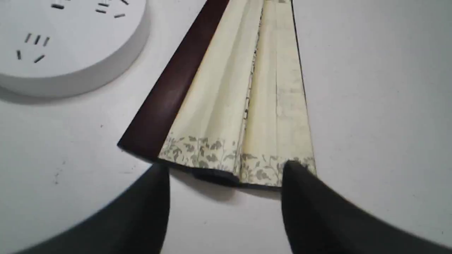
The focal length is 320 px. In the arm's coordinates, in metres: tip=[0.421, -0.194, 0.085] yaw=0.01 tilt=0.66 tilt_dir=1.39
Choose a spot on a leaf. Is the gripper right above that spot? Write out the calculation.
Leaf: pixel (203, 164)
Going straight down, the gripper lands at: (200, 196)
Gap right in the picture ≈ 0.000 m
Gap up in the picture ≈ 0.020 m
Picture right, in the arm's axes = (cos(yaw), sin(yaw)) = (cos(0.01), sin(0.01)) = (1.000, 0.010)
Picture up, in the arm's axes = (-sin(yaw), cos(yaw)) = (-0.010, 1.000)
Move = gap right × picture right + gap up × picture up = 0.000 × (1.000, 0.010) + 0.020 × (-0.010, 1.000) = (0.000, 0.020) m
Target = tip + move = (0.421, -0.194) + (0.000, 0.020) = (0.421, -0.174) m
Distance to move = √(0.000² + 0.020²) = 0.02000 m
Lined up (within 0.02 m)? 0.02000 ≥ 0.02, so no
